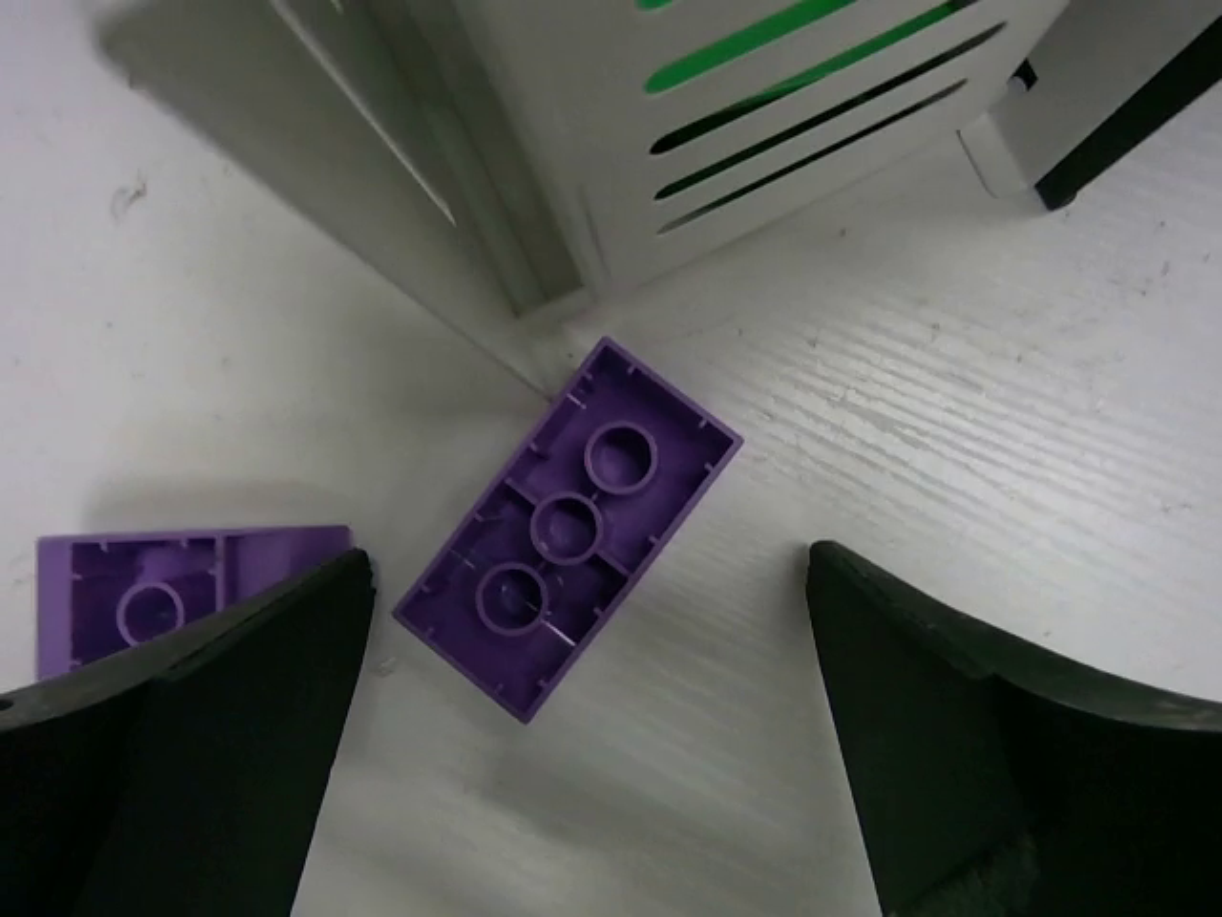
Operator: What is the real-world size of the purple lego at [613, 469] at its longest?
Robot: I'd guess 6.3 centimetres.
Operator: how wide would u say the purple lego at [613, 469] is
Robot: Just about 3.1 centimetres.
